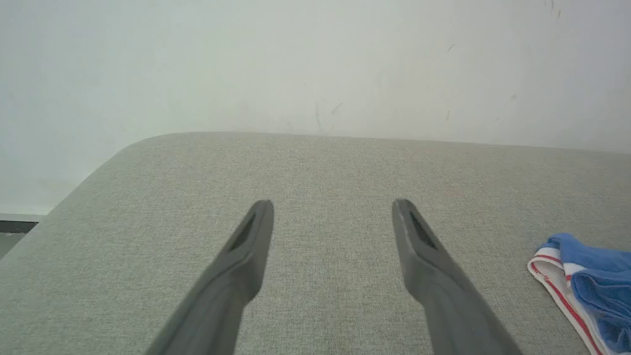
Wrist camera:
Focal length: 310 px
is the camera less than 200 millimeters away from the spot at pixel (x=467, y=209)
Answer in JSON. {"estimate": false}
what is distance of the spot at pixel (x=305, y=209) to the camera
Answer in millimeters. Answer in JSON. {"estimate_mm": 306}
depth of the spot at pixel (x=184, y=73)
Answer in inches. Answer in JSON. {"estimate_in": 23.6}
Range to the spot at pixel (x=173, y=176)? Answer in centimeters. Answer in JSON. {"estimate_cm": 37.7}
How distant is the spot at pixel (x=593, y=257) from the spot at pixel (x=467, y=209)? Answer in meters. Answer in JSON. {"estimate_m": 0.107}
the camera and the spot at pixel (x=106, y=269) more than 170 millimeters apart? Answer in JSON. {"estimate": true}
